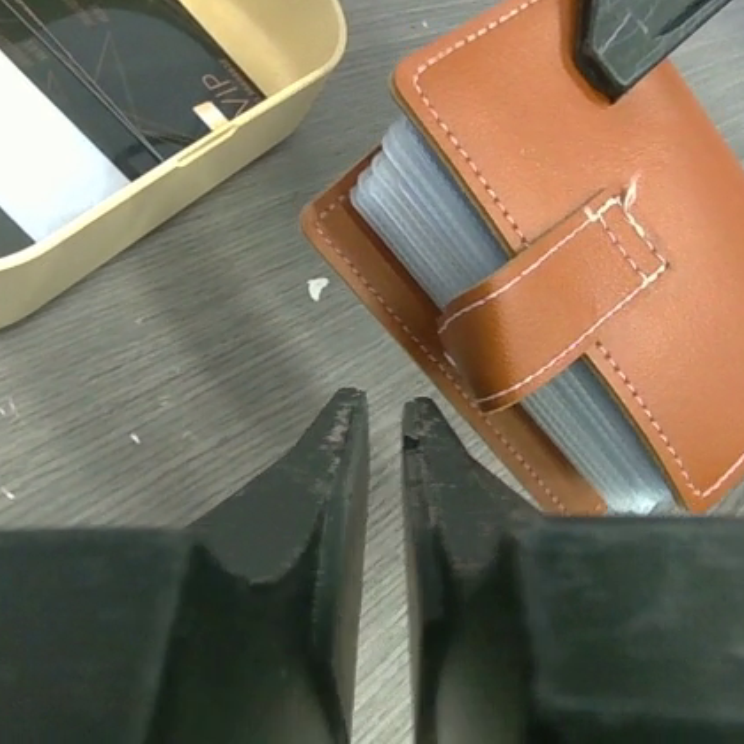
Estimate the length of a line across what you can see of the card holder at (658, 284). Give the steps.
Physical span ≈ 8.1 cm
Opposite edges: (439, 387), (722, 140)
Span in the image = √((722 - 439)² + (387 - 140)²) = 376 px
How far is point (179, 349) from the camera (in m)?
0.230
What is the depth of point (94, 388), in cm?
21.3
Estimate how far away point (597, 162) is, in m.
0.148
